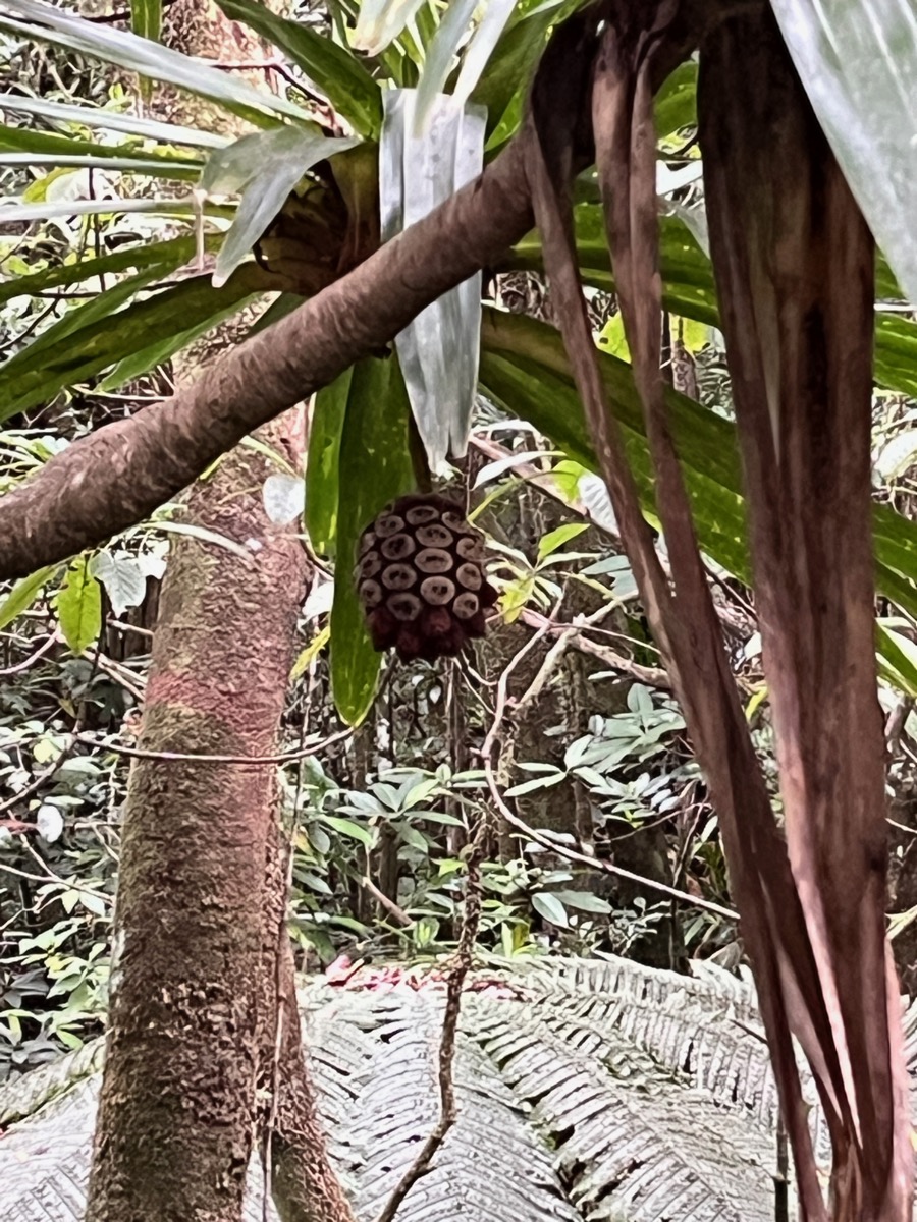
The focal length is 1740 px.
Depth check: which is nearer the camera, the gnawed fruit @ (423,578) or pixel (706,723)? Should be pixel (706,723).
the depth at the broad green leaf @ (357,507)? I'd say 1348 millimetres.
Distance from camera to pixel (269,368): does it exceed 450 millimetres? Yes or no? yes
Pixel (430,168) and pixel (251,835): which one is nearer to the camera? Pixel (430,168), I think.
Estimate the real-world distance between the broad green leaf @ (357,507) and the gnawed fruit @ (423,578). It comes to 244 millimetres.
